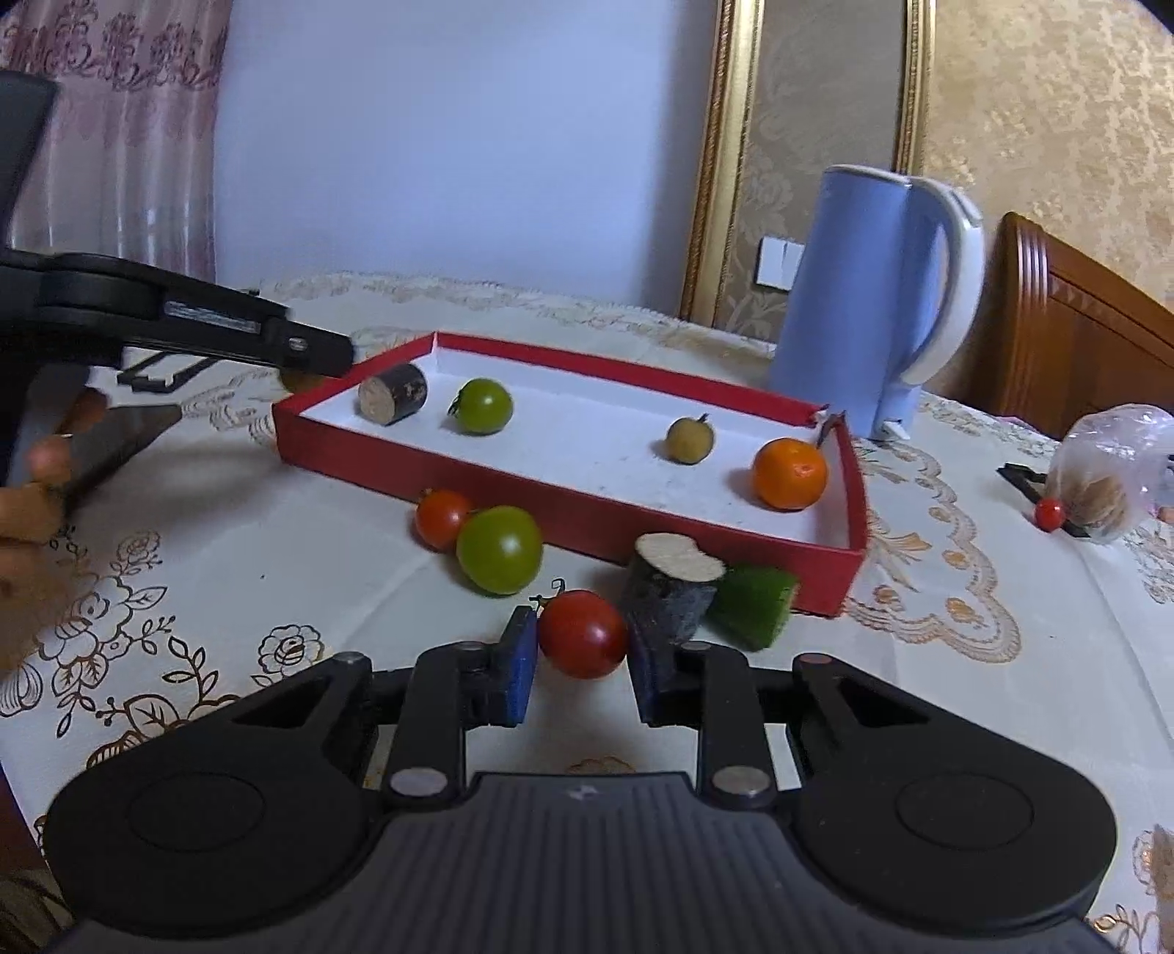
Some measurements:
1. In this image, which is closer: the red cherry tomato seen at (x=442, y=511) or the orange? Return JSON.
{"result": "red cherry tomato"}
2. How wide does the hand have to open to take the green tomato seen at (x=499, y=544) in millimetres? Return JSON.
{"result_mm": 34}
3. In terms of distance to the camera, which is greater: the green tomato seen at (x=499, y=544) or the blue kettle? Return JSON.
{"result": "blue kettle"}
